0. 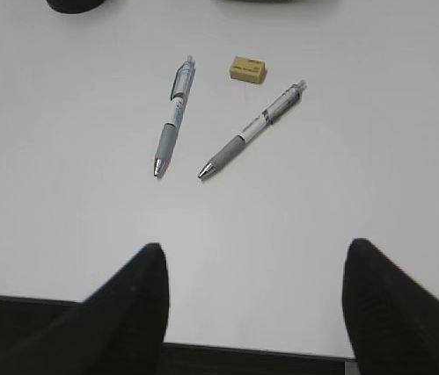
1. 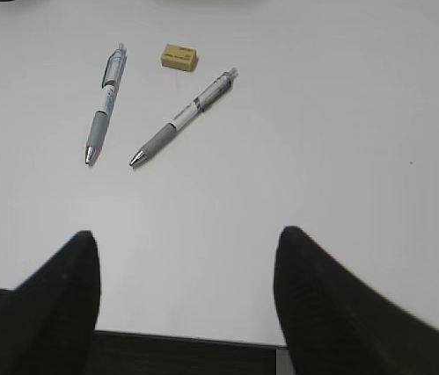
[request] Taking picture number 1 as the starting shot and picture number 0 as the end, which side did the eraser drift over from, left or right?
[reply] left
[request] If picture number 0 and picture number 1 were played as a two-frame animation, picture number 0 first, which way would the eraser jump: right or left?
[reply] left
